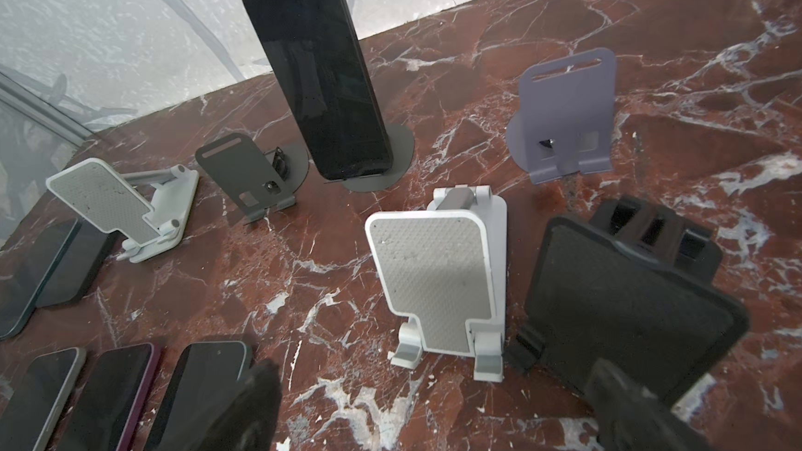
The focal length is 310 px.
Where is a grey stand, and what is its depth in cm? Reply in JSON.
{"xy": [560, 125], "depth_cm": 21.8}
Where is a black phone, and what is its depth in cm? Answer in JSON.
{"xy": [295, 3], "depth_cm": 20.8}
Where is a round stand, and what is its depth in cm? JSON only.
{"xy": [400, 134], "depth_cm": 33.2}
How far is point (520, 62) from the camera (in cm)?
33.7
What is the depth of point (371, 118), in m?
0.244
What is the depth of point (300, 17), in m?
0.212
